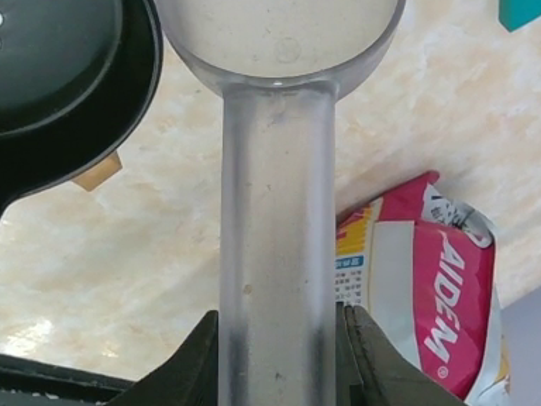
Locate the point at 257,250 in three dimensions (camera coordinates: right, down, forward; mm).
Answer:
(-3, 10, 123)

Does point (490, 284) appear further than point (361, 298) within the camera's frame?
Yes

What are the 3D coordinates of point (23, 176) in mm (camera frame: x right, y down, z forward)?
(-103, -11, 257)

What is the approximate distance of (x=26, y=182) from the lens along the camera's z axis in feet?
0.841

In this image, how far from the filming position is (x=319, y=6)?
0.126 meters

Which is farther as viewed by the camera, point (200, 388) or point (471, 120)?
point (471, 120)

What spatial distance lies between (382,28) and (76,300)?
357mm

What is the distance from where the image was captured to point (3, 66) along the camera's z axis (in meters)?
0.241

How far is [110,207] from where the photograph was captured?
1.212 ft

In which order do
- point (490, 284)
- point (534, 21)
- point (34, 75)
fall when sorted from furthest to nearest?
point (490, 284)
point (534, 21)
point (34, 75)

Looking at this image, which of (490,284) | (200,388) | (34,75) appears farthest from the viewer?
(490,284)

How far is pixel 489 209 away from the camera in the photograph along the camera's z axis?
59.0 cm

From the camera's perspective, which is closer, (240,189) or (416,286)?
(240,189)

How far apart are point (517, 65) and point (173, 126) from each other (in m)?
0.246

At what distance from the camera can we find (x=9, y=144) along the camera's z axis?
0.865 ft

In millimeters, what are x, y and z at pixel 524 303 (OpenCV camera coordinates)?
(392, 155, 918)

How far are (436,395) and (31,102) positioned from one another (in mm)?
218

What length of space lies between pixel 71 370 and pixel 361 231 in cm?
27.4

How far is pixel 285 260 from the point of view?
0.122 m

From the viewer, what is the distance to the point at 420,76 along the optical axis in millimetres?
390

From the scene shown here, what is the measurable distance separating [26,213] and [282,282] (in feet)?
0.862

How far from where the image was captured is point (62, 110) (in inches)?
10.42
